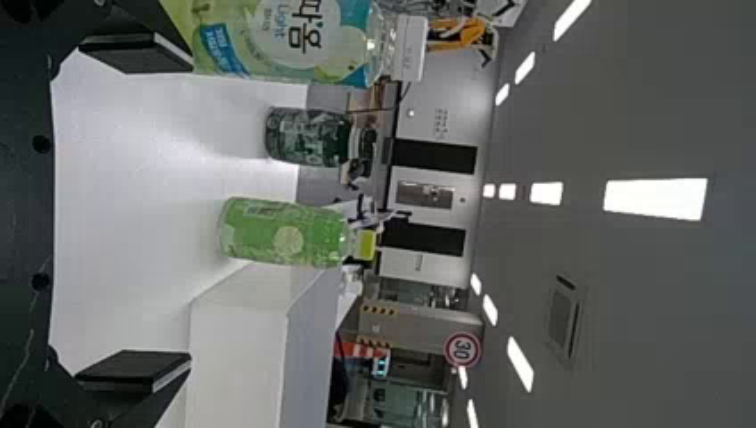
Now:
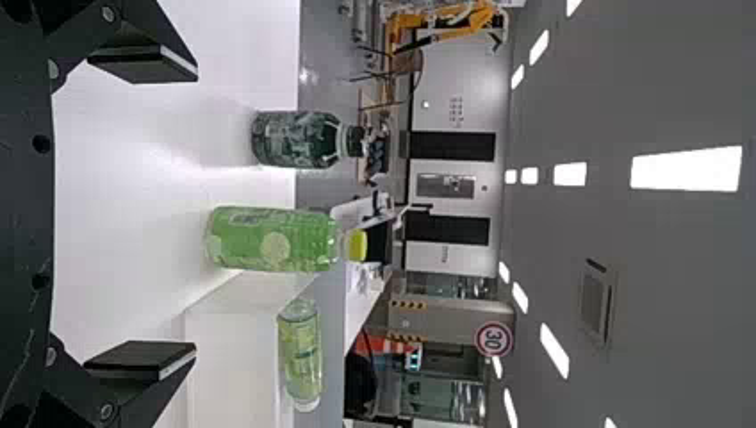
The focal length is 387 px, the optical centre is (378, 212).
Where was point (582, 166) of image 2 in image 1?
[558, 186]
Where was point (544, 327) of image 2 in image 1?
[512, 340]
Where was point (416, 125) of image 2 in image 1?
[400, 133]
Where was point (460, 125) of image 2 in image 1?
[444, 136]
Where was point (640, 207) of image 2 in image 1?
[611, 230]
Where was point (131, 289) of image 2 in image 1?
[148, 273]
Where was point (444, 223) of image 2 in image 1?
[422, 232]
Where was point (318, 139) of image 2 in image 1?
[331, 139]
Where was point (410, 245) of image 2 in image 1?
[386, 251]
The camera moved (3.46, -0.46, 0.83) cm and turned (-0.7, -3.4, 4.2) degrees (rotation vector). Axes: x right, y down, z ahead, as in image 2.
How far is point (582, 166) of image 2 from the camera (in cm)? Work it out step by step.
In image 1: (558, 186)
Lens distortion: small
Without the rotation = (558, 186) rotated by (0.7, 3.4, -4.2) degrees = (584, 166)
Shift in x = 584 - 582 = 2 px, too small to triangulate
Depth by eye: about 450.6 cm
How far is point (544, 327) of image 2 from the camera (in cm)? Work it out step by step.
In image 1: (512, 340)
Lens distortion: small
Without the rotation = (512, 340) rotated by (0.7, 3.4, -4.2) degrees = (547, 327)
Shift in x = 547 - 544 = 3 px, too small to triangulate
Depth by eye: about 535.7 cm
